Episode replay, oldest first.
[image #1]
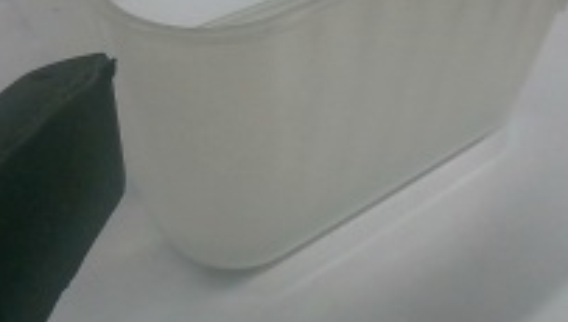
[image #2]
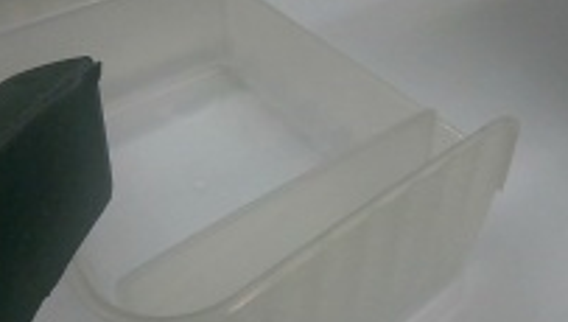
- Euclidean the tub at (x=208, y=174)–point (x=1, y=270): 215 millimetres.
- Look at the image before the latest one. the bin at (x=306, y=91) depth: 122 millimetres.
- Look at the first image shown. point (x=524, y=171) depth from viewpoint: 201 millimetres.
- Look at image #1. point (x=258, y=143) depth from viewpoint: 128 millimetres.
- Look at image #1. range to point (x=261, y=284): 173 millimetres.
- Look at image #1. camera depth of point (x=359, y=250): 180 millimetres.
